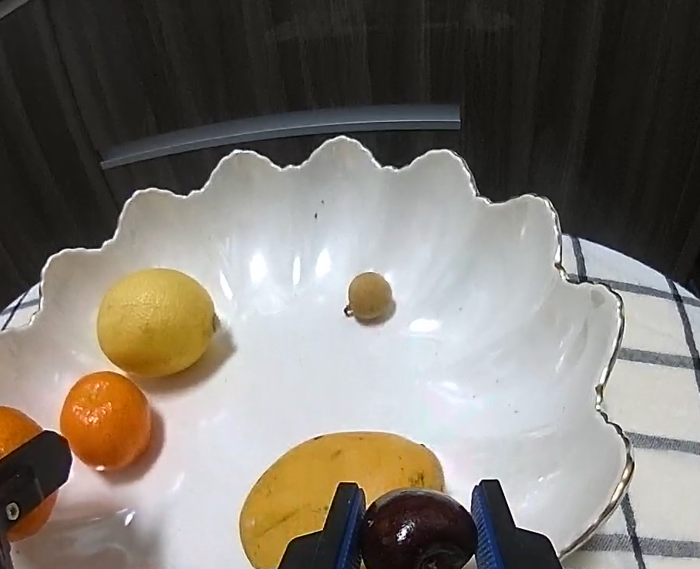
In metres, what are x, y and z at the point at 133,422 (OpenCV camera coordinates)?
(-0.099, 0.057, 0.191)

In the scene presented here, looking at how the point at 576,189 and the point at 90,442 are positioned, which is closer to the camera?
the point at 90,442

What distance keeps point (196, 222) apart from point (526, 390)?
0.205 m

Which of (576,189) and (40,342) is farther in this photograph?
(576,189)

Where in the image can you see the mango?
(324, 492)

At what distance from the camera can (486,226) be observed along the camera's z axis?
0.217m

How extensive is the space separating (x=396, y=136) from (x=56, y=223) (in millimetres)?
680

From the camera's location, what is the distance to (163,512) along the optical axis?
0.600 ft

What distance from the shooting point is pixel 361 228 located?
26.7 centimetres

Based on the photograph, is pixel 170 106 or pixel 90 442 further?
pixel 170 106

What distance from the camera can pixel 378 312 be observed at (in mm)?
240

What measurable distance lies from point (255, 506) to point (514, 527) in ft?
0.331

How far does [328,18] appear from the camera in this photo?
1.807ft

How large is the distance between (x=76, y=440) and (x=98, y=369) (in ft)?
0.192

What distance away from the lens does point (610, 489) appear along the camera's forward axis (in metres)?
0.102

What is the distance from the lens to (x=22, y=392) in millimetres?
198

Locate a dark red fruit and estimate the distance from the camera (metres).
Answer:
(419,542), 0.088 metres

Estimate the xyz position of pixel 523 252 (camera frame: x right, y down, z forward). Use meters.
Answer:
(0.074, -0.015, 0.197)

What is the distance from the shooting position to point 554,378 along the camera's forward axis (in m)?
0.162
